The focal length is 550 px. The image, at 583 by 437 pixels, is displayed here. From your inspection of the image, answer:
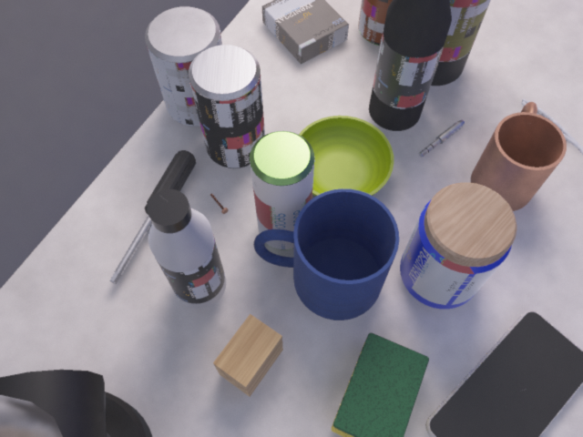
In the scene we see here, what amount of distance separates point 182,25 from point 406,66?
223 mm

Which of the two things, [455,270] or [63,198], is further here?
[63,198]

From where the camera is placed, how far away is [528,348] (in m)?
0.50

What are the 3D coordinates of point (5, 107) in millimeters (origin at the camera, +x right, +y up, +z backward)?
(-400, 155, -776)

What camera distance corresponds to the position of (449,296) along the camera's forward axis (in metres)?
0.49

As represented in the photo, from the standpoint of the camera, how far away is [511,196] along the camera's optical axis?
1.795 feet

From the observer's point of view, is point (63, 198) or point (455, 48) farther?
point (63, 198)

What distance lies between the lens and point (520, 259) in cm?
55.0

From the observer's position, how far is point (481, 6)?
555mm

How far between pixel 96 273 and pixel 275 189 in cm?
21.8

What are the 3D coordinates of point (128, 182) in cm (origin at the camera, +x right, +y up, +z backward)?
(-17.4, 3.8, -59.2)

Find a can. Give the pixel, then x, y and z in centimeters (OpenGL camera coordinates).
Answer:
(178, 53), at (-10.8, 15.8, -53.0)

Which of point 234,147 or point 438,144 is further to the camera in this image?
point 438,144

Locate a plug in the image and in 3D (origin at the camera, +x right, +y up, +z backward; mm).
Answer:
(443,137), at (166, 89, -607)

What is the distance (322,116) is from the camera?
631 mm

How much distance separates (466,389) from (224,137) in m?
0.32

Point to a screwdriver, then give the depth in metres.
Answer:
(167, 180), 0.567 metres

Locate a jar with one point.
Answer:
(457,245)

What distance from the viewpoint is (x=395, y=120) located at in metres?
0.60

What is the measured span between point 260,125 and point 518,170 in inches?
9.86

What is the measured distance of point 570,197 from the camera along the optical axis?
1.913ft
